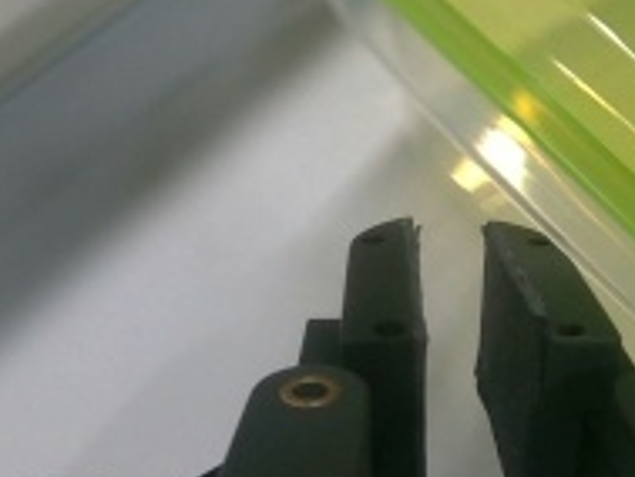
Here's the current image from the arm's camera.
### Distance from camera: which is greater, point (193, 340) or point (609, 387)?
That would be point (193, 340).

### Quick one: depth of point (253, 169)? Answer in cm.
I'd estimate 15.3cm.

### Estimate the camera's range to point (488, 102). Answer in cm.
The depth is 15.1cm.

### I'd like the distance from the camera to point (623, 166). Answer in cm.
13.4cm or so.

